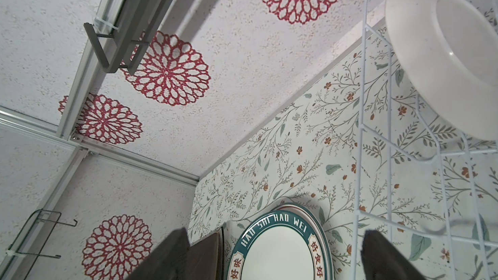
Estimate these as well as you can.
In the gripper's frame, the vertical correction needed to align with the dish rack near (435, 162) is 3.6 inches down.
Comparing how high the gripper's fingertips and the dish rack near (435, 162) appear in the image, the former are lower.
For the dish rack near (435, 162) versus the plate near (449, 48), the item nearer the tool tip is the plate.
